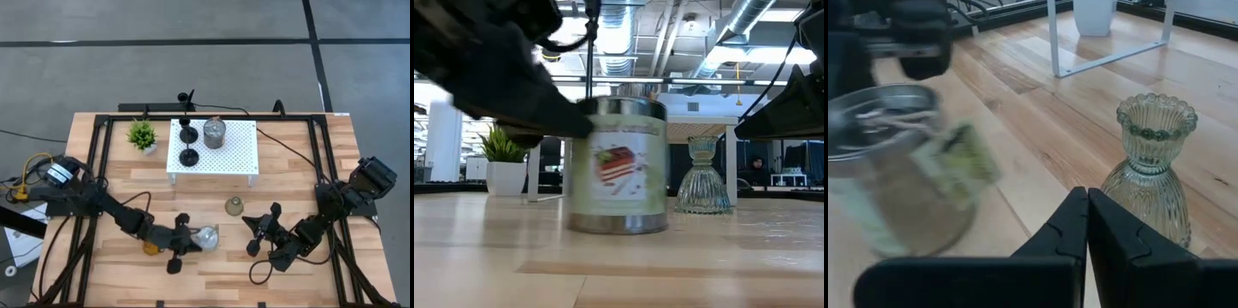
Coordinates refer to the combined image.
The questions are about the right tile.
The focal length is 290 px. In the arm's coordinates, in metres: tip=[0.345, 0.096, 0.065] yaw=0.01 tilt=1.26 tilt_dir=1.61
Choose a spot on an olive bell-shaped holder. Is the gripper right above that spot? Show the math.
Olive bell-shaped holder: at (1150, 161)
Going straight down, the gripper lands at: (1093, 300)
Offset right in the picture ≈ 0.032 m
Offset up in the picture ≈ 0.035 m
Picture right, in the arm's axes = (cos(yaw), sin(yaw)) = (cos(0.01), sin(0.01)) = (1.000, 0.010)
Picture up, in the arm's axes = (-sin(yaw), cos(yaw)) = (-0.010, 1.000)
Move = offset right * picture right + offset up * picture up = 0.032 * (1.000, 0.010) + 0.035 * (-0.010, 1.000) = (0.032, 0.035) m
Goal = tip + move = (0.345, 0.096) + (0.032, 0.035) = (0.377, 0.131) m
Length of the move = sqrt(0.032^2 + 0.035^2) = 0.047 m
Lined up (within 0.02 m)? 0.047 >= 0.02, so no
